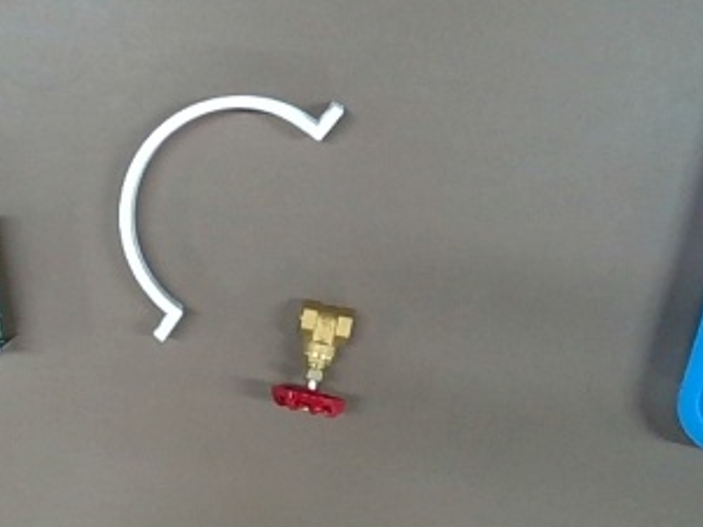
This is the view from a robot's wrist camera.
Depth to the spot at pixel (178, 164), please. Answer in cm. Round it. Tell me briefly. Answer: Seen from the camera, the spot at pixel (178, 164) lies at a depth of 61 cm.
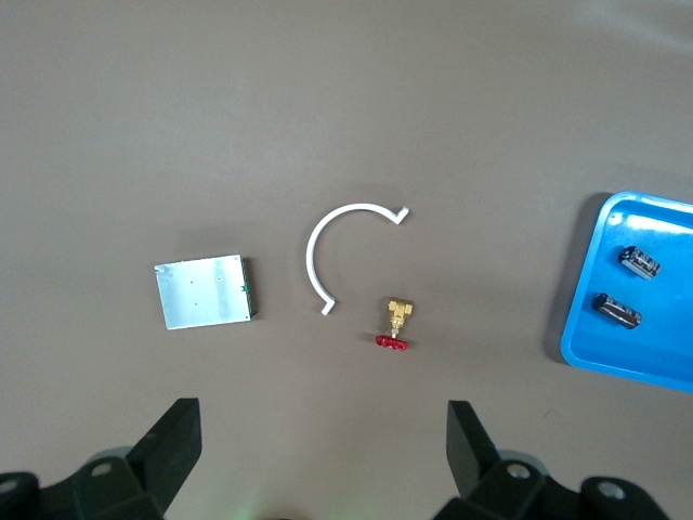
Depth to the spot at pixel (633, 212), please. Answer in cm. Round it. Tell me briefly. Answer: Seen from the camera, the spot at pixel (633, 212) lies at a depth of 61 cm.
